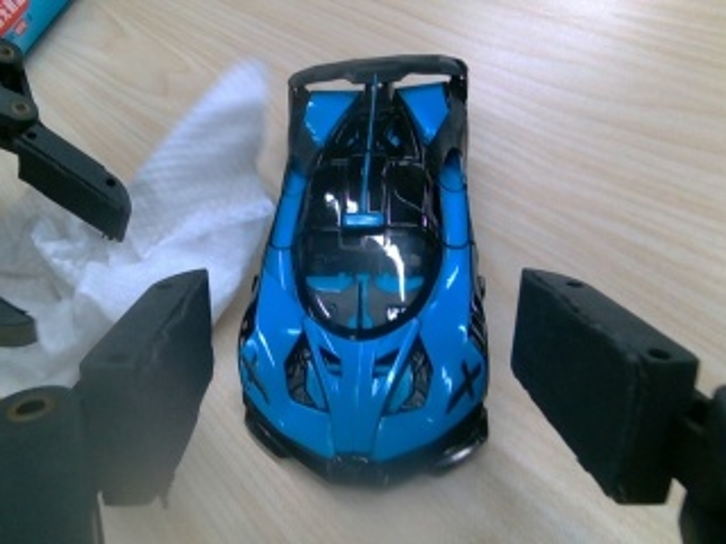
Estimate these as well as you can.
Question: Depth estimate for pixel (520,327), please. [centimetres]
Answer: Maybe 10.2 cm.

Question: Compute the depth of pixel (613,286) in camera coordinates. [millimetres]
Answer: Roughly 162 mm.

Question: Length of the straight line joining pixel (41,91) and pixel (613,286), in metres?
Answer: Roughly 0.308 m.

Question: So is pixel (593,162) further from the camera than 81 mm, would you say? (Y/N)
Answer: Y.

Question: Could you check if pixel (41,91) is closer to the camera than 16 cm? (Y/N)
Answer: N.

